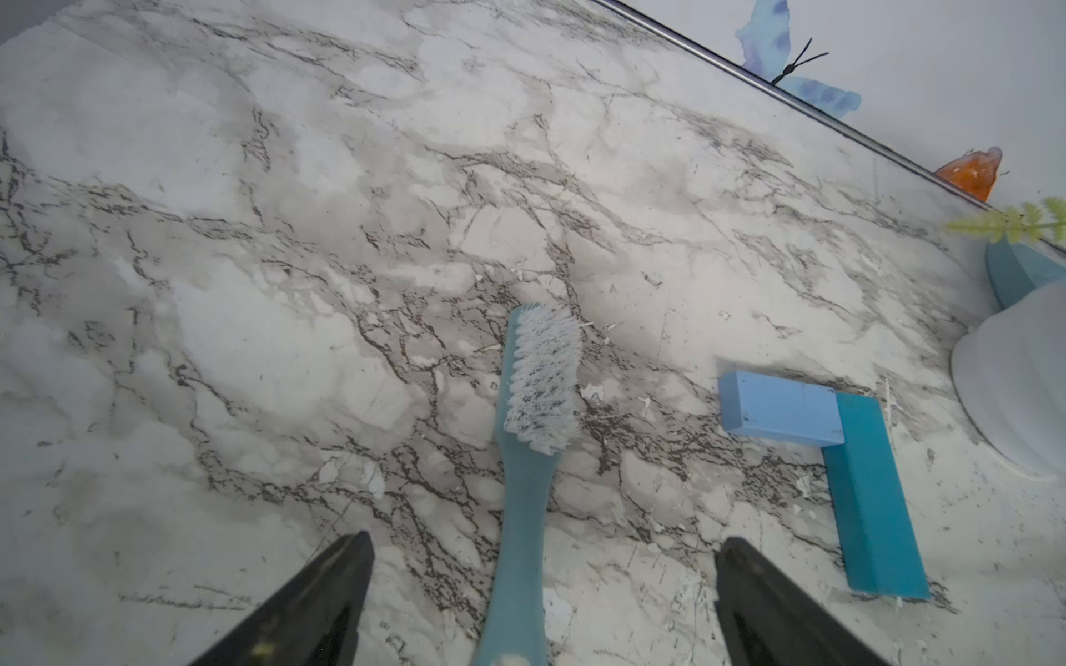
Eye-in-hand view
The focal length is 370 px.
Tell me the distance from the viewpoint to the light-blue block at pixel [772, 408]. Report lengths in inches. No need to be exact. 8 in
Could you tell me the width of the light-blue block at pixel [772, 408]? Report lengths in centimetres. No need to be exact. 3 cm
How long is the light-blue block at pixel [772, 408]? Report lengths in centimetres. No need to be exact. 6 cm
